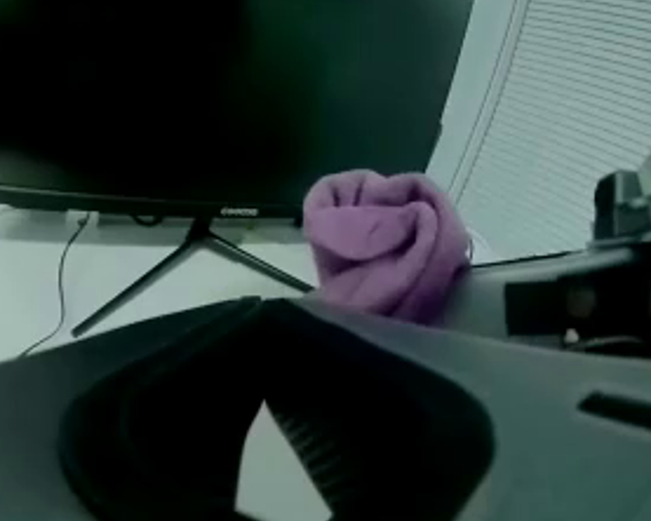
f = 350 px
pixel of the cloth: (388,233)
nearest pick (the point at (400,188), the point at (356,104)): point at (400,188)
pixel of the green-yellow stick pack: not in frame
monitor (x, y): (198,3)
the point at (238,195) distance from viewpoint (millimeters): 378
